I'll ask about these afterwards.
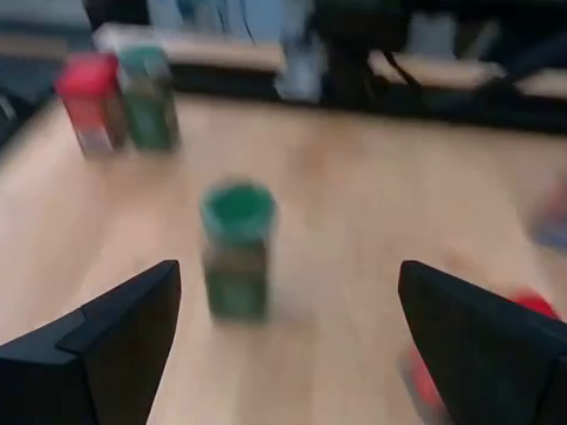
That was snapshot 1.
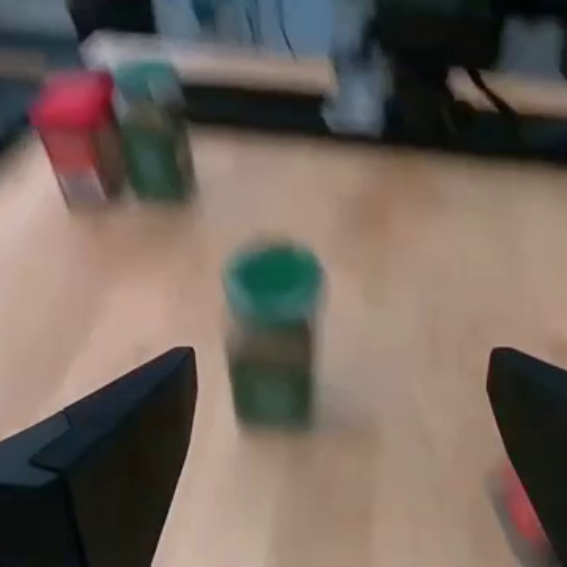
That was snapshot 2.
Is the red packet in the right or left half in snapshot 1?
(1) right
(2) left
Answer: (2)
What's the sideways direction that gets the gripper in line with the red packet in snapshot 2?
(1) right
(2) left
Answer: (2)
